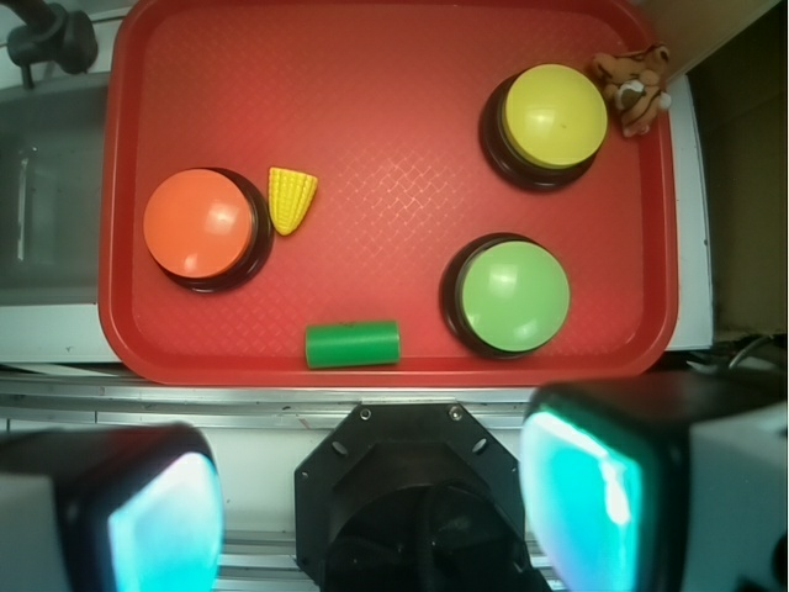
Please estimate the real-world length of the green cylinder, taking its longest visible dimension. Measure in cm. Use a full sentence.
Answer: The longest side of the green cylinder is approximately 6.3 centimeters.
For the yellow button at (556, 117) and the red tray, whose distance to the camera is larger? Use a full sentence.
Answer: In terms of distance to the camera, between the yellow button at (556, 117) and the red tray the larger belongs to the red tray.
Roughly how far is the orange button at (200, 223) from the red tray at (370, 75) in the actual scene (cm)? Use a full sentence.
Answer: Taking depth into account, the orange button at (200, 223) and the red tray are 17.0 centimeters apart.
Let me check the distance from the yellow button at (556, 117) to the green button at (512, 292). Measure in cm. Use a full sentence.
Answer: The distance of the yellow button at (556, 117) from the green button at (512, 292) is about 12.1 centimeters.
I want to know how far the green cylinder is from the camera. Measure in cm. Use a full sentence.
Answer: The camera is separated from the green cylinder by 27.2 centimeters.
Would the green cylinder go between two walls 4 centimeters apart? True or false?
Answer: True
